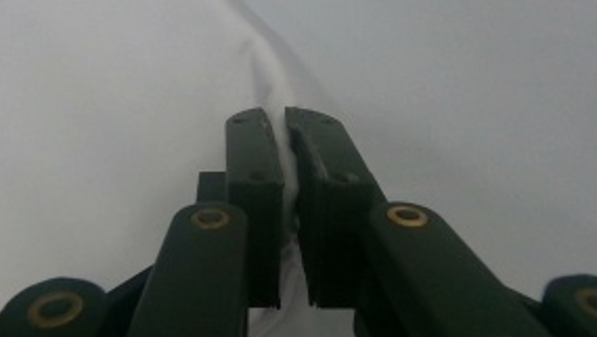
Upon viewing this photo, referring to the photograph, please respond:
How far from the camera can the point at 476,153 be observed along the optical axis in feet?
0.375

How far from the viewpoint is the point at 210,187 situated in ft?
0.282

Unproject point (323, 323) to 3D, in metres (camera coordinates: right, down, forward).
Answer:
(0.005, 0.030, 0.090)

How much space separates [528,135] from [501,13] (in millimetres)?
33

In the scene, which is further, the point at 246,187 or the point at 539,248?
the point at 539,248

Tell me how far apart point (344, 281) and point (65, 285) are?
0.045 metres

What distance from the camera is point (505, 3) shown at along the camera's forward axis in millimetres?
123

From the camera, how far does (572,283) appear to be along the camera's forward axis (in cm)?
6.6

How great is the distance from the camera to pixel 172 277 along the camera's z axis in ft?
0.197

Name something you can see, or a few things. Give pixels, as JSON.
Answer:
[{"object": "cloth", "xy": [13, 97]}]

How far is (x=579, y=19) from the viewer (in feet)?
0.397

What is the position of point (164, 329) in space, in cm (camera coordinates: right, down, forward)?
(-1.6, 1.9, 5.2)

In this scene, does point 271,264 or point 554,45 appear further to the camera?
point 554,45

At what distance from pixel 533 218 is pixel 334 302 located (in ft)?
0.186

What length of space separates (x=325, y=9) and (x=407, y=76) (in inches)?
1.12

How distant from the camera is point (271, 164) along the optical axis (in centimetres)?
8.4

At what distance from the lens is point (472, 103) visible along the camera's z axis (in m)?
0.117

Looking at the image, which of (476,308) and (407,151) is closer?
(476,308)
